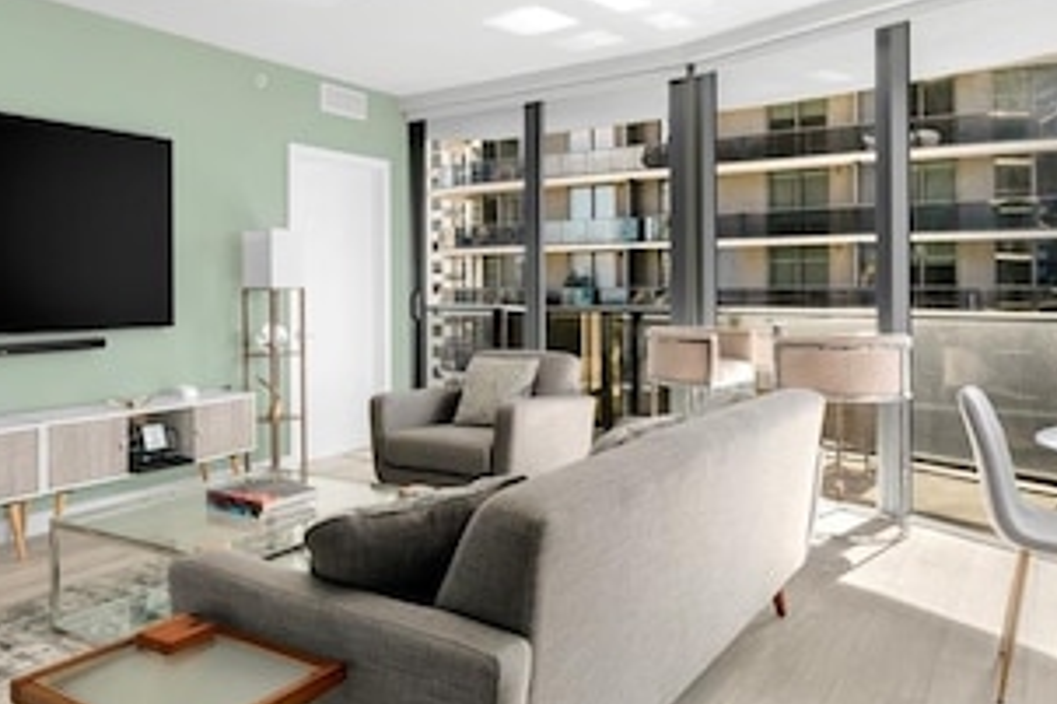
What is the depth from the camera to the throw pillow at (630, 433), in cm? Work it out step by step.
Opposite edges: (590, 453), (680, 415)
Actual span across the view ≈ 25.7 cm
Span in pixels = √((680 − 590)² + (453 − 415)²) = 98 px
Focal length ≈ 860 px
Distance from the camera = focal length × actual span ÷ span in pixels = 860 × 25.7 ÷ 98 = 225.5 cm
